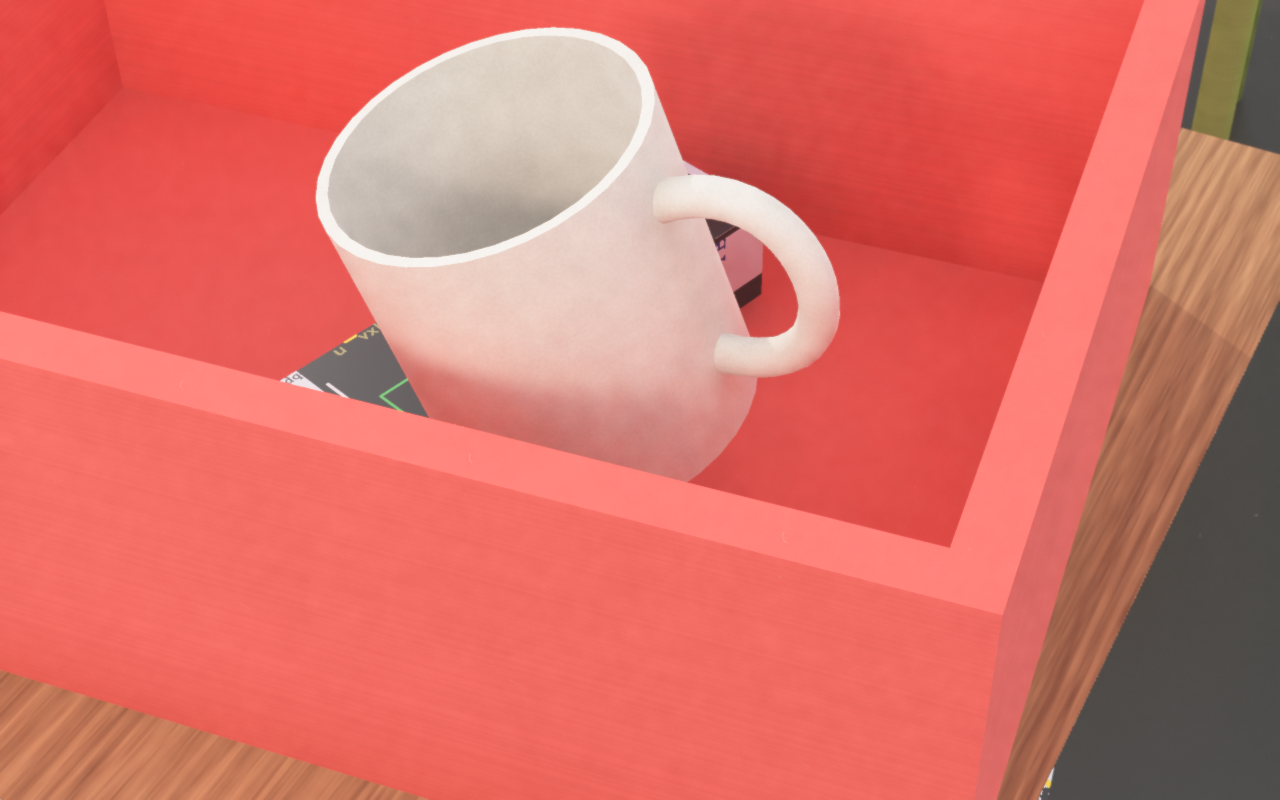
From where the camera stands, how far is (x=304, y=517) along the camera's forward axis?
0.46 metres

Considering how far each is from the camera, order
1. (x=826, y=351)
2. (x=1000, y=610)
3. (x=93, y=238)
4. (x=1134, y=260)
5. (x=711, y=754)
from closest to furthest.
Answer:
(x=1000, y=610) → (x=711, y=754) → (x=1134, y=260) → (x=826, y=351) → (x=93, y=238)

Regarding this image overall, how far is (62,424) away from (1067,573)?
272 mm

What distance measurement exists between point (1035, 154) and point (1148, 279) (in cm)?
5.6

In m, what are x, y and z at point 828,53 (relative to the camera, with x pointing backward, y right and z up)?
(-0.634, 0.057, 0.105)

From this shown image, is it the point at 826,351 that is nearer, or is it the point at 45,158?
the point at 826,351

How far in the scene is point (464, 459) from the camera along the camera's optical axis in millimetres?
440

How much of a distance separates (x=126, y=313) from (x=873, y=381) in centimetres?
23.5

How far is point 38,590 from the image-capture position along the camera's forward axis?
523 millimetres

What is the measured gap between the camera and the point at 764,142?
665 millimetres

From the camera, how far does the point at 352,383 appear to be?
0.58 meters

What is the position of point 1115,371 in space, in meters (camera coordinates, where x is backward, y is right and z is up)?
(-0.590, 0.134, 0.008)

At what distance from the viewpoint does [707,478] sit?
60.0 cm

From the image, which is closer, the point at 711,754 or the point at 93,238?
the point at 711,754

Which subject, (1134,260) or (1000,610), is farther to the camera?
(1134,260)

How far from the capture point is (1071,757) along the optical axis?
4.611ft

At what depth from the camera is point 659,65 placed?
0.66 meters

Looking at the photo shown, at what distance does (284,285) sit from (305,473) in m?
0.22

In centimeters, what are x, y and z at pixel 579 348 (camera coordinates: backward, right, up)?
(-48.6, -1.4, 1.2)

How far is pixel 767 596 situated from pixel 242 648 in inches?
5.84

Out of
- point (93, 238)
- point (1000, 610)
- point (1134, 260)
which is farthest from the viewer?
point (93, 238)

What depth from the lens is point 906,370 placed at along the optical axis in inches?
24.90
